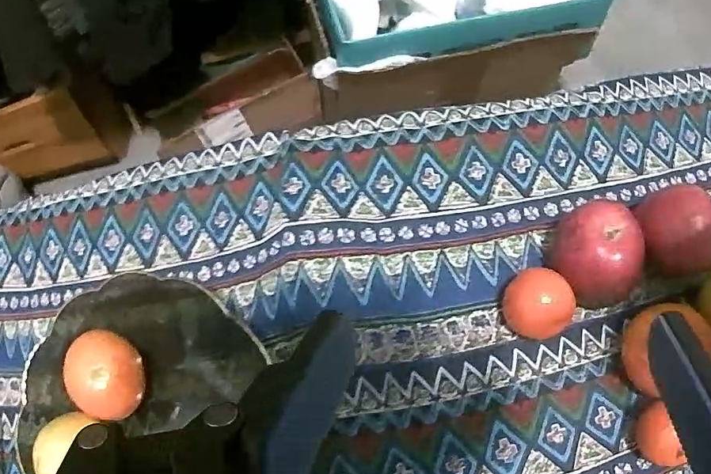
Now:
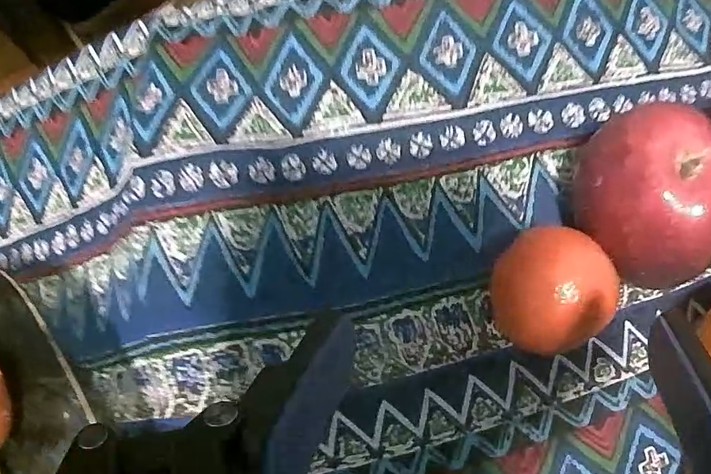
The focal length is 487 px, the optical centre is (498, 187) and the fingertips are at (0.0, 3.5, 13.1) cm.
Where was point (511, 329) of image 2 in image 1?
[516, 328]
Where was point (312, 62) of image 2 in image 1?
[395, 173]
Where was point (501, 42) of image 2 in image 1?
[508, 165]
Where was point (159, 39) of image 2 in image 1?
[295, 149]
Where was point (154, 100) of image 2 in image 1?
[297, 187]
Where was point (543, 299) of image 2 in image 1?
[533, 305]
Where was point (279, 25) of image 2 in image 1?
[374, 148]
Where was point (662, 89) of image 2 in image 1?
[607, 192]
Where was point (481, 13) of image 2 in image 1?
[496, 147]
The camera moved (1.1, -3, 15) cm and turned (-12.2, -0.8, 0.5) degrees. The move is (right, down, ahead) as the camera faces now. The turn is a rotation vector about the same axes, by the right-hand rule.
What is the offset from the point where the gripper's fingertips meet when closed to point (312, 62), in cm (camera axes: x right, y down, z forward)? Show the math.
Same point in image 1: (395, 173)
Lens distortion: too large to triangulate
Depth by eye ~ 20.2 cm
Right of the camera ~ -8.4 cm
Down from the camera ~ -5.6 cm
From the fingertips = (right, down, depth) - fingertips = (-8.4, -5.6, 20.2) - (0.0, 3.5, 13.1) = (-8.4, -9.1, 7.1) cm
Would closing now pinch that exact spot? no
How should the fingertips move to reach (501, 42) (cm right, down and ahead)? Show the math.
Same point in image 1: (508, 165)
Lens distortion: too large to triangulate
Depth by eye ~ 22.5 cm
Right of the camera ~ 0.1 cm
Down from the camera ~ -6.9 cm
From the fingertips = (right, down, depth) - fingertips = (0.1, -6.9, 22.5) - (0.0, 3.5, 13.1) = (0.1, -10.4, 9.4) cm
Would closing now pinch that exact spot? no
